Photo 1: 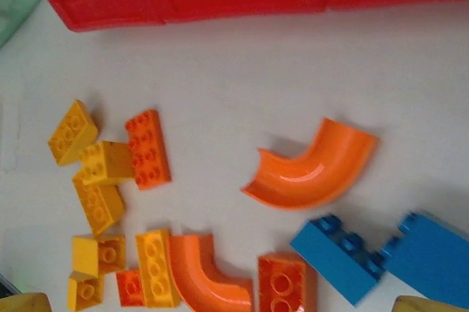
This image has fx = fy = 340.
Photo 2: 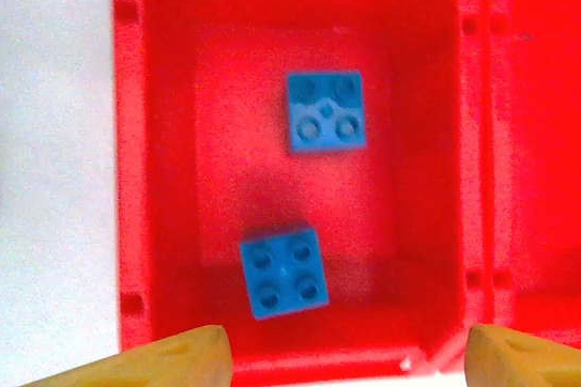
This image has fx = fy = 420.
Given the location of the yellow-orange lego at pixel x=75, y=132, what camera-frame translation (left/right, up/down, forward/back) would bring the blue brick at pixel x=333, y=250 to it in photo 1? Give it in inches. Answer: left by 7.8 in / up by 3.4 in / forward by 5.7 in
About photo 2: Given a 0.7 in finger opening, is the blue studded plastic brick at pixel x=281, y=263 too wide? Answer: yes
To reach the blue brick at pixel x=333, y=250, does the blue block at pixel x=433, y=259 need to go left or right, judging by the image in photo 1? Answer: left
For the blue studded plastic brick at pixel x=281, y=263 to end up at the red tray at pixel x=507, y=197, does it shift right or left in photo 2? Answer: right
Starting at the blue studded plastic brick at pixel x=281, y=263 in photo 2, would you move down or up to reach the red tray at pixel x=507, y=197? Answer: up
